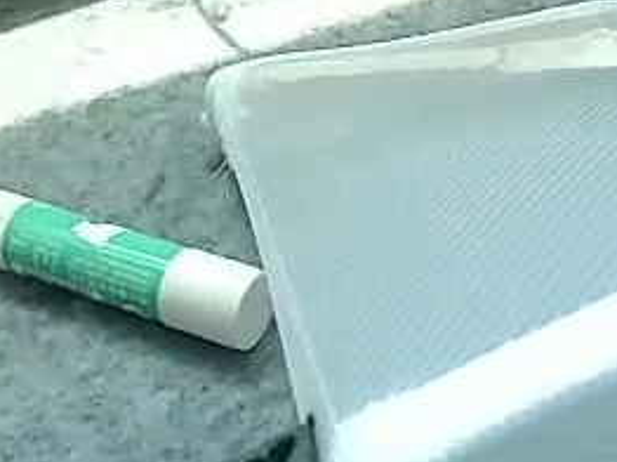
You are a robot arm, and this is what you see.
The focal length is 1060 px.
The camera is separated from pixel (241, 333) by 24 cm.
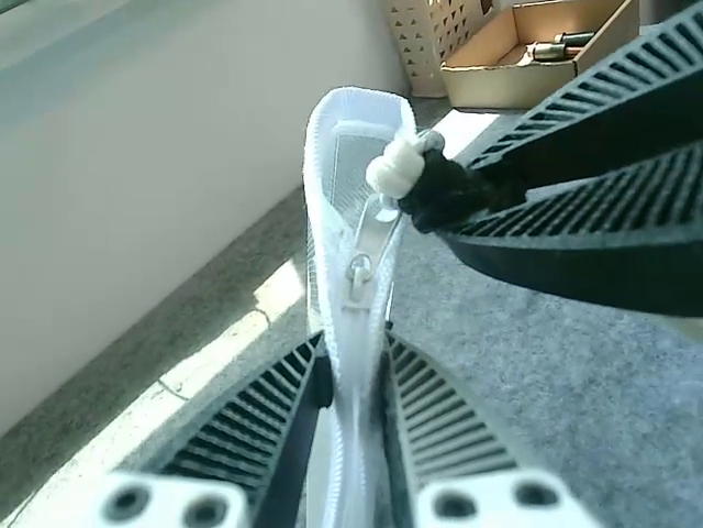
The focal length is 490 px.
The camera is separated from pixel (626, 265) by 8 cm.
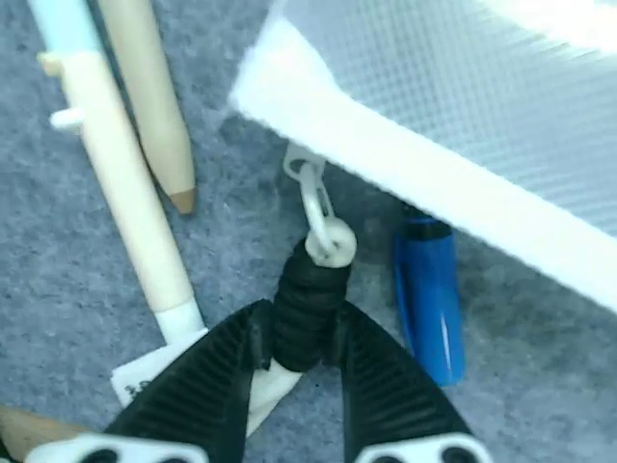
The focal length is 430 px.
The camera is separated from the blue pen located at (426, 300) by 11 cm.
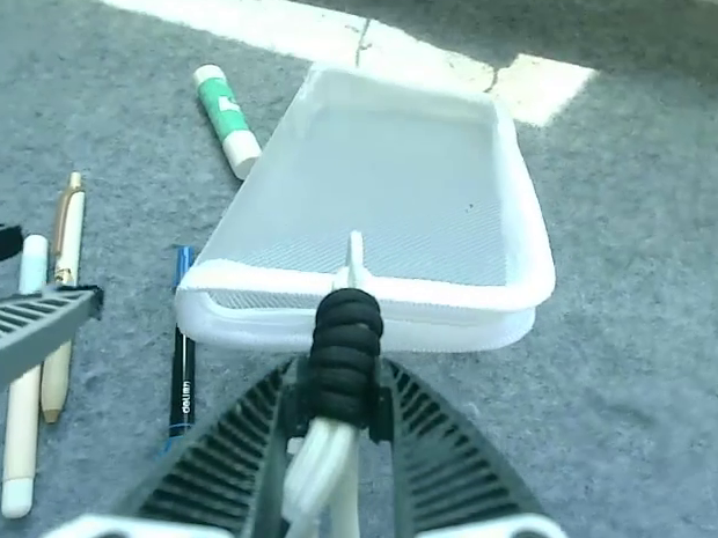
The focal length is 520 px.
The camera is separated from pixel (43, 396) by 25 cm.
